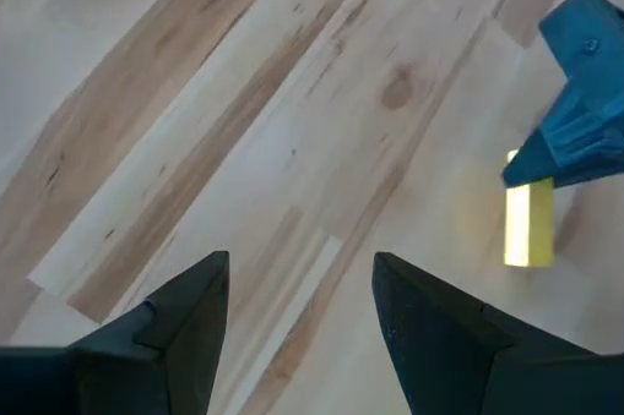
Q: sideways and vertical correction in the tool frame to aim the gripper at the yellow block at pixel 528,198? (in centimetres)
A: You'd move 14.4 centimetres right and 2.3 centimetres down.
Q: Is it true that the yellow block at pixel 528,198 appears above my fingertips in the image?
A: Yes.
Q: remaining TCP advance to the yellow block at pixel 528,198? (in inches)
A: I'd say 5.0 inches.
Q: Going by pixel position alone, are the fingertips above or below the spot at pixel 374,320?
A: The fingertips appear above the spot at pixel 374,320 in the photo.
